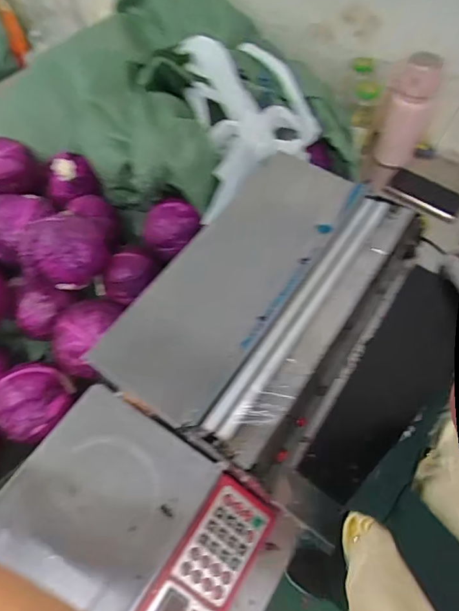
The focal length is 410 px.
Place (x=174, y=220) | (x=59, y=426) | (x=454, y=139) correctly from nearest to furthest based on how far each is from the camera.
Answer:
(x=59, y=426) → (x=174, y=220) → (x=454, y=139)

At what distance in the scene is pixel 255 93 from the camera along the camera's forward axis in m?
0.754

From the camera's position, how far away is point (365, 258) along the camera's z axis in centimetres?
60.8

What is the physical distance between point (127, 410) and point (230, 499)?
177 mm

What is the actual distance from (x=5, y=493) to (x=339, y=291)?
50.0 centimetres

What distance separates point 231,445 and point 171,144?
0.453m

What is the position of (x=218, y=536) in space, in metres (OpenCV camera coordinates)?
(-0.014, 0.286, 0.509)

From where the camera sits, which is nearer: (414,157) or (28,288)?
(28,288)

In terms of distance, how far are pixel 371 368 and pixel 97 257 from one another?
1.522 feet

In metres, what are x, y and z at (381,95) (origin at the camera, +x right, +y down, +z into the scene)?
(0.293, -0.403, 0.789)

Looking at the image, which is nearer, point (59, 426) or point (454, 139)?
point (59, 426)

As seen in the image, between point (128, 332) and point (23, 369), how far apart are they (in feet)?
0.598

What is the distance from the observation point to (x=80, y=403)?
557 mm

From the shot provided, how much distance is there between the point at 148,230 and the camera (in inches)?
27.22

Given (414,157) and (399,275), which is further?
(414,157)

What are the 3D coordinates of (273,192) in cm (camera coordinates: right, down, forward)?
(6.8, -17.5, 63.7)

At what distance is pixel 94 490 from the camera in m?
0.495

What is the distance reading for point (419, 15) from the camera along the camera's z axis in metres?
0.767

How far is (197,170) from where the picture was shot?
0.683 meters

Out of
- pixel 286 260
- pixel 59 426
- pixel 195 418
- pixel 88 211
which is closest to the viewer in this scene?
pixel 195 418

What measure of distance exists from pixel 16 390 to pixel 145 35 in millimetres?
686

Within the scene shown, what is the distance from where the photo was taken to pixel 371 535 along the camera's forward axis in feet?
0.912

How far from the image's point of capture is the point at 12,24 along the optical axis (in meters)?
1.045
